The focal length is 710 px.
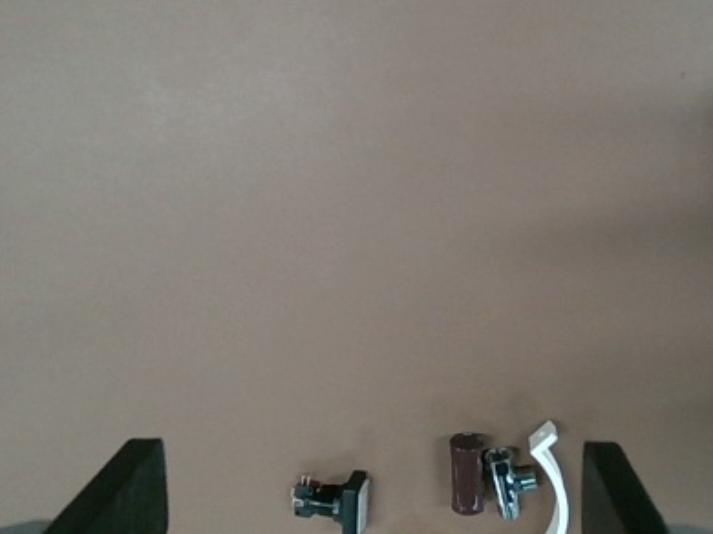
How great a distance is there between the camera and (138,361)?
2.089 feet

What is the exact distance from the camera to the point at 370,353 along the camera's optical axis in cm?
61.0

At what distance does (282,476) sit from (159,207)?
0.257 meters

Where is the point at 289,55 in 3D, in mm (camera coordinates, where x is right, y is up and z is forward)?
(-53, 169, 561)

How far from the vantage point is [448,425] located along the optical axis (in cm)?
61.7

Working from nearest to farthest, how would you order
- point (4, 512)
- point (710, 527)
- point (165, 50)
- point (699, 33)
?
point (699, 33), point (165, 50), point (710, 527), point (4, 512)

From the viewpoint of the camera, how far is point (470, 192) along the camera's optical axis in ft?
1.866

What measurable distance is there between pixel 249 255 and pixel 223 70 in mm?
152

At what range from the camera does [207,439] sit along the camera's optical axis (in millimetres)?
646

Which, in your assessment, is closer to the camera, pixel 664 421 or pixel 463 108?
pixel 463 108

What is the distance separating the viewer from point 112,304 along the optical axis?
0.627 metres

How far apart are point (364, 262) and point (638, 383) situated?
25.3 centimetres

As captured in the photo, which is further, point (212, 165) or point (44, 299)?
point (44, 299)

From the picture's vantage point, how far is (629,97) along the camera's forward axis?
53.6 centimetres

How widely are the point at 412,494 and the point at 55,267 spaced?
0.363 meters

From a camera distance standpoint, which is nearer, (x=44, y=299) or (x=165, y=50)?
(x=165, y=50)

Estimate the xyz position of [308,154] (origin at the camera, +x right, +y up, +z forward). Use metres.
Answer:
(-0.039, 0.092, 0.578)

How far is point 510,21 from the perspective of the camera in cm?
53.4

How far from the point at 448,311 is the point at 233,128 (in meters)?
0.232

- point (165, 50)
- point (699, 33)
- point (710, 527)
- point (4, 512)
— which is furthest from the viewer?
point (4, 512)

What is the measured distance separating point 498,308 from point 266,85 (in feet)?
0.864

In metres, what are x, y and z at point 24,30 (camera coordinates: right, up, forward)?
(-0.267, 0.192, 0.581)

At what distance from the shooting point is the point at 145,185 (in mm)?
600
